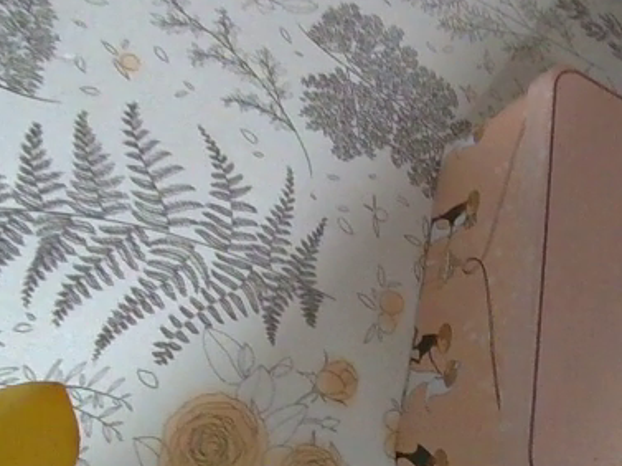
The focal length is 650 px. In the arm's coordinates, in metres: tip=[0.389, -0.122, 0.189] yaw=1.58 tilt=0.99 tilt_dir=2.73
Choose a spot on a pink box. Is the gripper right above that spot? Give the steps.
Pink box: at (604, 260)
Spot straight below the gripper: (140, 439)
Gap right in the picture ≈ 0.151 m
Gap up in the picture ≈ 0.065 m
Picture right, in the arm's axes = (cos(yaw), sin(yaw)) = (cos(1.58), sin(1.58)) = (-0.009, 1.000)
Picture up, in the arm's axes = (-sin(yaw), cos(yaw)) = (-1.000, -0.009)
Move = gap right × picture right + gap up × picture up = 0.151 × (-0.009, 1.000) + 0.065 × (-1.000, -0.009) = (-0.066, 0.150) m
Target = tip + move = (0.389, -0.122) + (-0.066, 0.150) = (0.323, 0.028) m
Length of the move = √((-0.066)² + 0.150²) = 0.164 m
Lined up (within 0.02 m)? 0.164 ≥ 0.02, so no
